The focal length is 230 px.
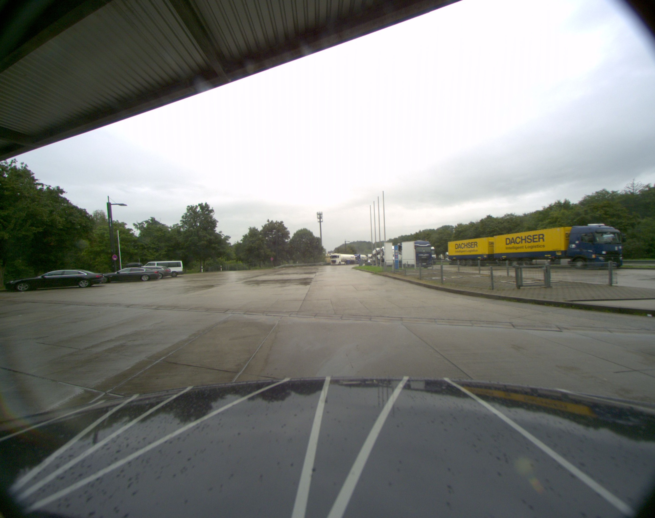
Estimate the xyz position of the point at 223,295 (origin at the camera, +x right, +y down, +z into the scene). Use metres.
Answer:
(-5.36, 1.71, 11.73)

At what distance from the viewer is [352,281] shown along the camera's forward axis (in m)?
16.5

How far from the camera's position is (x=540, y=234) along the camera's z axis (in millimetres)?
23748

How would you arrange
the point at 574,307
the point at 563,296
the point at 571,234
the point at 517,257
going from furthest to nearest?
the point at 517,257 > the point at 571,234 > the point at 563,296 > the point at 574,307

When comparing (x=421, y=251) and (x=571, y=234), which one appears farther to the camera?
(x=421, y=251)

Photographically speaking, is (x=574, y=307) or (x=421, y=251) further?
(x=421, y=251)

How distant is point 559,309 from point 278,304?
864 cm

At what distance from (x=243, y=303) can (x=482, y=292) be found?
378 inches

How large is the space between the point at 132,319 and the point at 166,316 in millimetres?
940

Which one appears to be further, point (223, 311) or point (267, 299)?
point (267, 299)

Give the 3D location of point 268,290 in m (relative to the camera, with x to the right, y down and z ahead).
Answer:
(-3.48, 1.65, 13.24)

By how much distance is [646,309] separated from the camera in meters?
5.80

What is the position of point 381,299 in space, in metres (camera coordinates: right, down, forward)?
(2.13, 1.52, 9.27)

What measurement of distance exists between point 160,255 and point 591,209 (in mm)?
69355

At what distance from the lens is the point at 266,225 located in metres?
61.7

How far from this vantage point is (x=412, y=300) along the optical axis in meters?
8.79

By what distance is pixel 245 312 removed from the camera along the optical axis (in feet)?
24.8

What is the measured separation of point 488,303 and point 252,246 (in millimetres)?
51370

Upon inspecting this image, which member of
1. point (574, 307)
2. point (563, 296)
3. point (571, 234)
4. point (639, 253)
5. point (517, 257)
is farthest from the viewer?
point (639, 253)

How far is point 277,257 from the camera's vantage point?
215ft

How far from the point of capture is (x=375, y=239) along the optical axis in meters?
34.0

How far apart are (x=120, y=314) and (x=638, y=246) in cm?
5217

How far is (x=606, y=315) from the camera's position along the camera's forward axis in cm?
572
